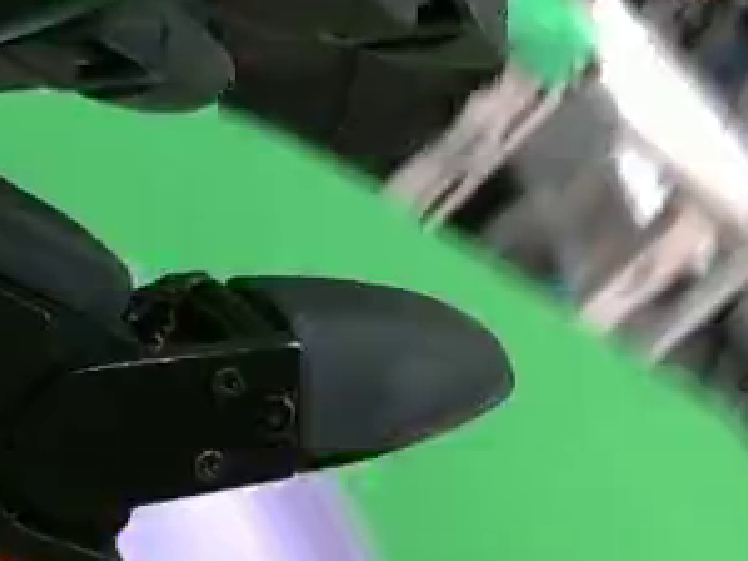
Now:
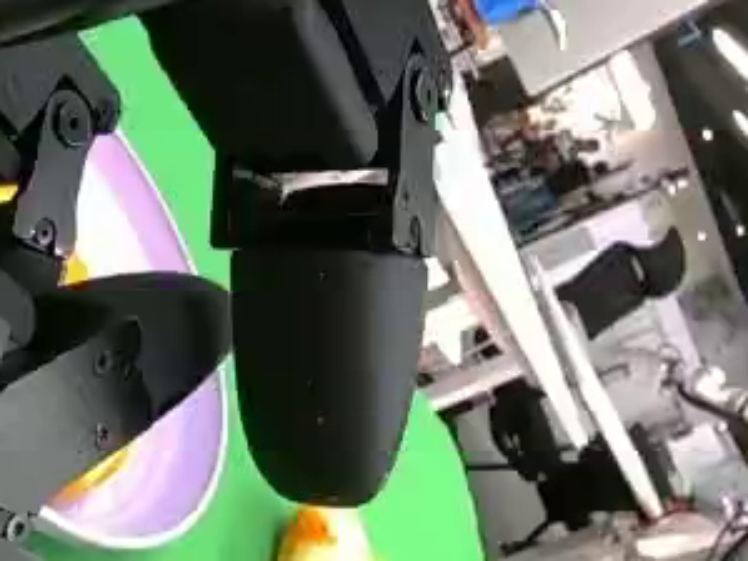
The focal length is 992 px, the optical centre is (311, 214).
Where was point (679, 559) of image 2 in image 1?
out of view
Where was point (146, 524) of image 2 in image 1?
out of view
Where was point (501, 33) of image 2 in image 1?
out of view
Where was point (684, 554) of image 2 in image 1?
out of view
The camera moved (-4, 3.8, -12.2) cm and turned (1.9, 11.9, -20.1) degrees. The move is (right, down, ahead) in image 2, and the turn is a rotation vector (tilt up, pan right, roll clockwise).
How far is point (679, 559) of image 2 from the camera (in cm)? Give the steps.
Match in image 1: out of view, so can't triangulate
Estimated depth ≈ 269.5 cm
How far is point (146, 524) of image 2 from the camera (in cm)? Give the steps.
Match in image 1: out of view, so can't triangulate
Estimated depth ≈ 30.6 cm
